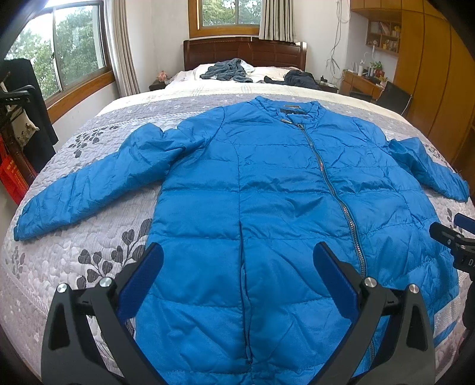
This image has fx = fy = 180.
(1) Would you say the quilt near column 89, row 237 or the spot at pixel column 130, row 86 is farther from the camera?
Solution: the spot at pixel column 130, row 86
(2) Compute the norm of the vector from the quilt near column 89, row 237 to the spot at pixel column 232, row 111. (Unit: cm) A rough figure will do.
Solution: 36cm
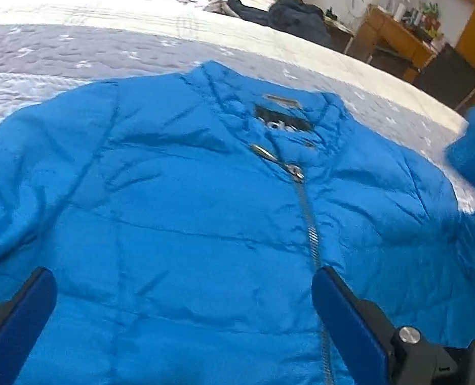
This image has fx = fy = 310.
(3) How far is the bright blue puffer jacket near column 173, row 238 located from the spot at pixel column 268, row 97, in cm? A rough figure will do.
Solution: 21cm
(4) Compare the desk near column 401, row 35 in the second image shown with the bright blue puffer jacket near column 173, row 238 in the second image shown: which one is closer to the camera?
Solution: the bright blue puffer jacket
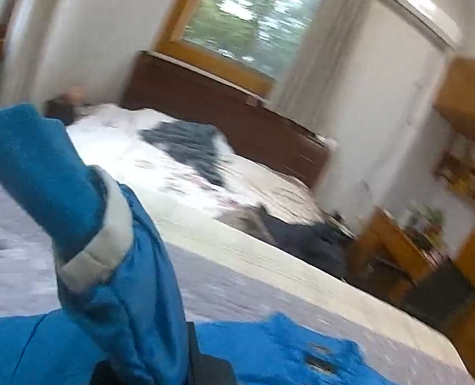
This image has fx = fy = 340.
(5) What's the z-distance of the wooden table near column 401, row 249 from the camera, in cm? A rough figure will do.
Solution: 252cm
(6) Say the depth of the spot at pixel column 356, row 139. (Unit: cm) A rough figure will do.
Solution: 296cm
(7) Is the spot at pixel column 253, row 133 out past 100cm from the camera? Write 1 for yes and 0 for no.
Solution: 1
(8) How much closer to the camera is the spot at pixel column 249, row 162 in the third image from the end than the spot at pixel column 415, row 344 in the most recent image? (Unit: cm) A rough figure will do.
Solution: 47cm
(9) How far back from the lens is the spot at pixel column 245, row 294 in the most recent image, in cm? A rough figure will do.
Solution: 54cm
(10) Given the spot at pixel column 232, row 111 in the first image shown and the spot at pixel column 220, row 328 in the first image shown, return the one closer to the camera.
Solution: the spot at pixel column 220, row 328 in the first image shown
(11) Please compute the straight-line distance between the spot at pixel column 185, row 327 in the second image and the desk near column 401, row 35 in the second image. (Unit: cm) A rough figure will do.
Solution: 268cm
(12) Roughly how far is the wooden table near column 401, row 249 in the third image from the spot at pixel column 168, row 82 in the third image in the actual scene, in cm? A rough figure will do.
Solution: 231cm
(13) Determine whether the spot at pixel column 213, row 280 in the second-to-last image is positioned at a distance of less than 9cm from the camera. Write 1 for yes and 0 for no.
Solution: 0
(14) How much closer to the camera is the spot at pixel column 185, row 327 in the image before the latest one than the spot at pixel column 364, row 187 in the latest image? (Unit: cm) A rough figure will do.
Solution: 295cm
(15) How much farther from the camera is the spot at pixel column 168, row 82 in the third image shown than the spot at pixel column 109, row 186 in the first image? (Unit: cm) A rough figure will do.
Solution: 241cm
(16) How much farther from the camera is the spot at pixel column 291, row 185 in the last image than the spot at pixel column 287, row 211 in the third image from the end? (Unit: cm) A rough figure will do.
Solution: 241cm
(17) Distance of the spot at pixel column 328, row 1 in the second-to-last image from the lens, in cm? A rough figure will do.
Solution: 240cm
